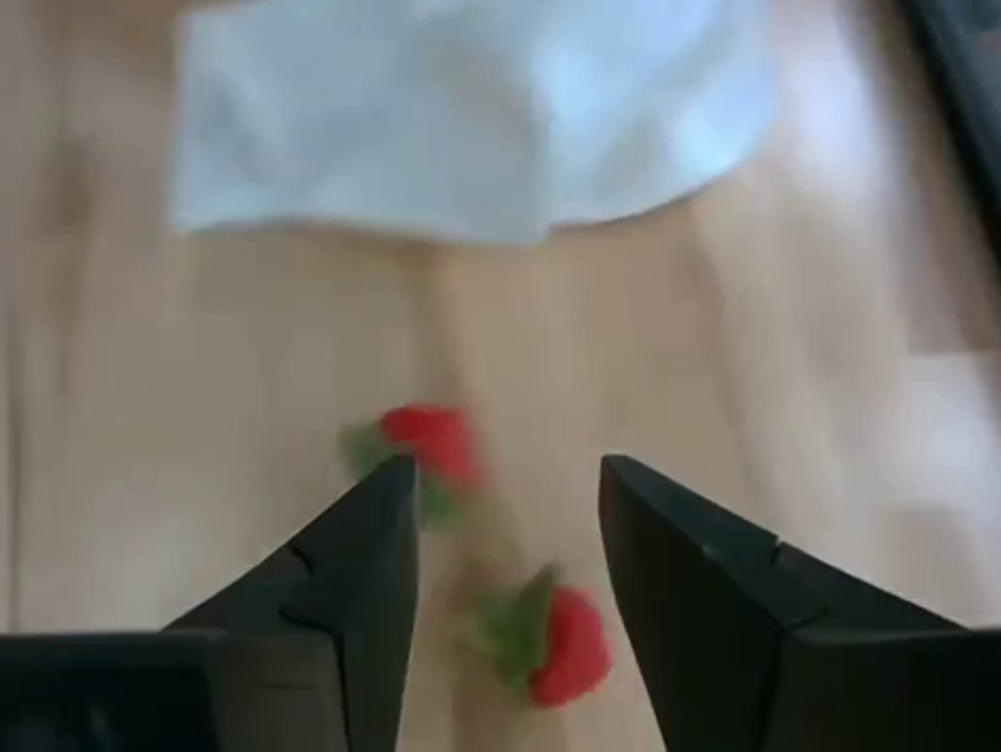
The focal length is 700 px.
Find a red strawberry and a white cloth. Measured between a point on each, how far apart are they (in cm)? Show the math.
Red strawberry: at (576, 667), depth ≈ 18.1 cm
White cloth: at (437, 111), depth ≈ 20.9 cm
Gap across the image ≈ 16.0 cm
Depth gap = 20.9 − 18.1 = 2.8 cm
Distance = √(gap across the image² + depth gap²) = √(16.0² + 2.8²) = 16.2 cm
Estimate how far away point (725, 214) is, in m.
0.260
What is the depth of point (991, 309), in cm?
27.3
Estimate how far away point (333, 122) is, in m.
0.217
